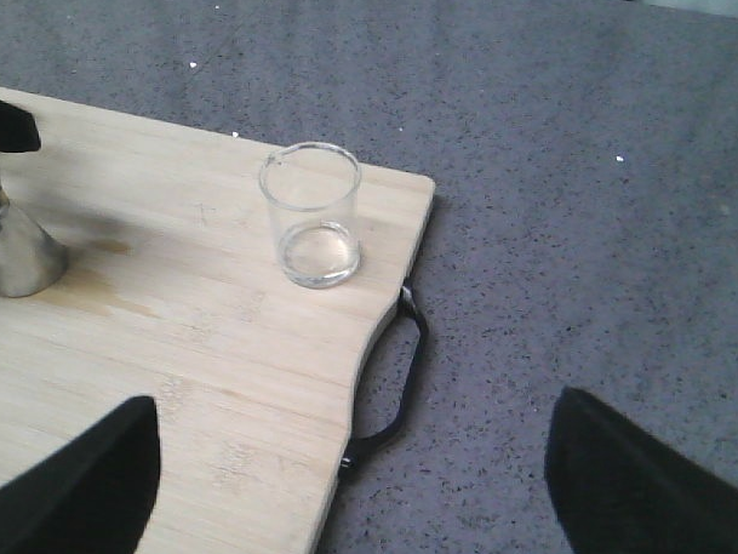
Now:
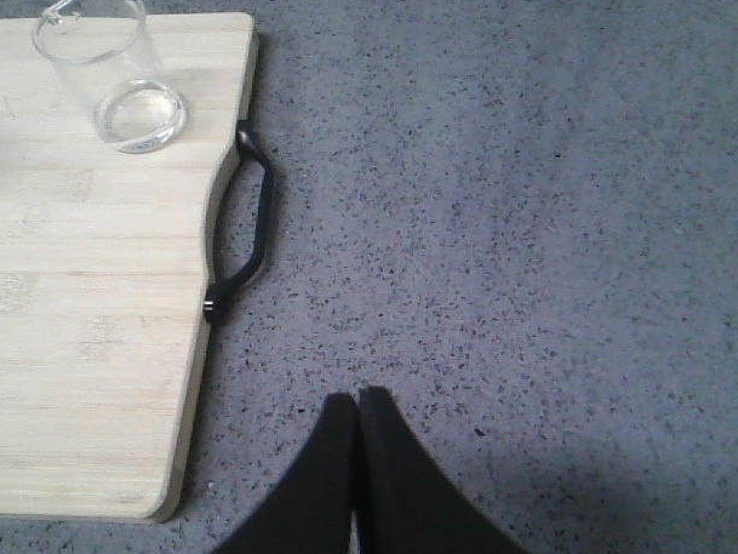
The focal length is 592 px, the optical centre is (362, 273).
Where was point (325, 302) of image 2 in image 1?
[457, 489]
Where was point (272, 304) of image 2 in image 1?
[401, 475]
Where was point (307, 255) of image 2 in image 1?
[445, 430]
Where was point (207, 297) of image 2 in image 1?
[346, 453]
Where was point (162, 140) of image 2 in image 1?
[333, 280]
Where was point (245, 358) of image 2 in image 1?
[365, 528]
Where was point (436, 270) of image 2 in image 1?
hidden
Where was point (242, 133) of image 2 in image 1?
[407, 291]
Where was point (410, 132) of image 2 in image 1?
[568, 328]
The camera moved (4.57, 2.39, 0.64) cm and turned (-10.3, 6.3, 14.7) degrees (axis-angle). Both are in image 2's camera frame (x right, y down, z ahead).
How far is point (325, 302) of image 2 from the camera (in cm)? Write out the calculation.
In image 1: (457, 489)
Lens distortion: small
Without the rotation = (457, 489) rotated by (10.3, -6.3, -14.7) degrees = (424, 353)
Parallax in x = 424 − 325 = 99 px
Pixels from centre = 424 − 362 = 62 px
Depth = (focal length × move right − pixels from centre × move ahead) / parallax = (592 × 4.57 − 62 × 0.64) / 99 = (2705.44 − 39.68) / 99 = 2665.76 / 99 = 26.9 cm
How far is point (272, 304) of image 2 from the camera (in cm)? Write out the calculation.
In image 1: (401, 475)
Lens distortion: small
Without the rotation = (401, 475) rotated by (10.3, -6.3, -14.7) degrees = (371, 355)
Parallax in x = 371 − 272 = 99 px
Pixels from centre = 371 − 362 = 9 px
Depth = (focal length × move right − pixels from centre × move ahead) / parallax = (592 × 4.57 − 9 × 0.64) / 99 = (2705.44 − 5.76) / 99 = 2699.68 / 99 = 27.3 cm
